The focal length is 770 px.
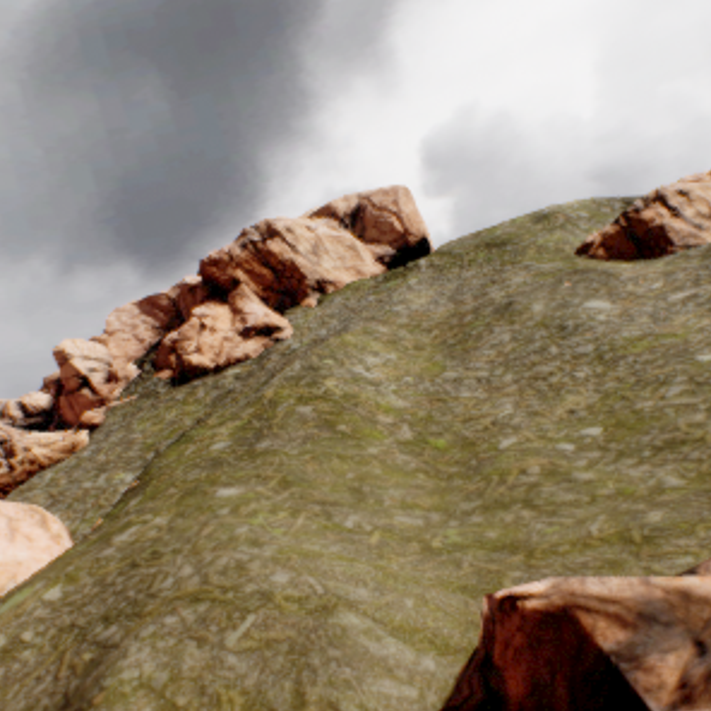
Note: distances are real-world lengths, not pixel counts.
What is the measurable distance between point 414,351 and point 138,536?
91.4 ft

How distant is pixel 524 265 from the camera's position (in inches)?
2748

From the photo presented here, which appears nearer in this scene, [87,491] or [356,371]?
[356,371]

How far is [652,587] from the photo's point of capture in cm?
1225

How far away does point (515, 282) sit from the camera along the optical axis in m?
63.3

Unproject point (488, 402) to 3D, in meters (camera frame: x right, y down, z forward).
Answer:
(6.65, 2.50, 38.06)

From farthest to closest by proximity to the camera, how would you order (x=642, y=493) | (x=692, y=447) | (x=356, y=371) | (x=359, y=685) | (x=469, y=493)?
(x=356, y=371) → (x=469, y=493) → (x=692, y=447) → (x=642, y=493) → (x=359, y=685)

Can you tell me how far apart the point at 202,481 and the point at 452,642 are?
649 inches

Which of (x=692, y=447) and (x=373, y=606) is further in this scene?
(x=692, y=447)

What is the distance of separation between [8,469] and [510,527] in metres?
52.2

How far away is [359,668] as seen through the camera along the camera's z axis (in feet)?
52.3

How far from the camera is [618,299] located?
48.3 m

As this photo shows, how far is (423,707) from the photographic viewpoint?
48.4 feet

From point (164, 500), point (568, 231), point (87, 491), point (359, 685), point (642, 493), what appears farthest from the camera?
point (568, 231)

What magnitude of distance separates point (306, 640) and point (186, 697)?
9.36 ft

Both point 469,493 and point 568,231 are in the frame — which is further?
point 568,231

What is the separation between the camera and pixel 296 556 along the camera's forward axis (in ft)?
70.6

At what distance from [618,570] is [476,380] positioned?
2277 centimetres

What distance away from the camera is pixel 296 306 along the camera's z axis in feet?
265

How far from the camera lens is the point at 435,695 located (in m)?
15.1

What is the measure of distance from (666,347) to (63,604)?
28430 mm

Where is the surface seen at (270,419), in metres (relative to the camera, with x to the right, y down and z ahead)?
(-4.20, 3.33, 38.01)

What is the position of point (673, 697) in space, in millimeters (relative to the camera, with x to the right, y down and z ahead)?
(4352, 4708, 10047)
